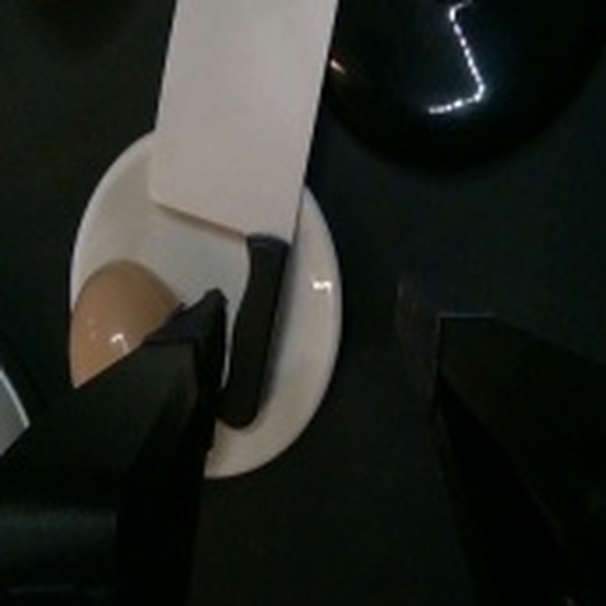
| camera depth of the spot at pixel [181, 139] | 175 millimeters |
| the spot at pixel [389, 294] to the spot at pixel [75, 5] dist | 128 millimeters |
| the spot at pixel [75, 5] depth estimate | 177 millimeters |
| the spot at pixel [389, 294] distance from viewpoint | 190 millimeters |
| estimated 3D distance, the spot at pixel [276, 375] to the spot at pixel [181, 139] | 66 millimeters |
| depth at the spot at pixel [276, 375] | 187 millimeters |
